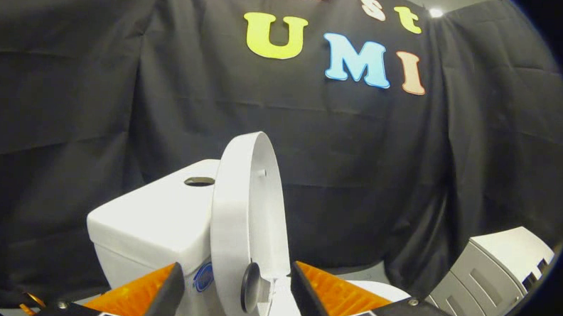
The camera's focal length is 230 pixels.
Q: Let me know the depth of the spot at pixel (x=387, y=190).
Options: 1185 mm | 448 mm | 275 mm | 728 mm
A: 1185 mm
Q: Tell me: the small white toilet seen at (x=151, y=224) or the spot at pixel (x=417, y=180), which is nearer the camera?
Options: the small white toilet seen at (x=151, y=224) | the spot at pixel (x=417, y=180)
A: the small white toilet seen at (x=151, y=224)
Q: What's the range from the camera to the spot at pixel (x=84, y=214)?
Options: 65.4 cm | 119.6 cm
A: 65.4 cm
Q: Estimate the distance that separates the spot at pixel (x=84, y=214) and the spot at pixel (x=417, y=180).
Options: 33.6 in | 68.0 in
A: 68.0 in
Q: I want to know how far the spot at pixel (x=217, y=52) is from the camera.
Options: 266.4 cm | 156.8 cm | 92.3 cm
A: 92.3 cm
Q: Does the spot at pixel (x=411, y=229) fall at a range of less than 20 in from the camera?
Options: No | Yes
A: No
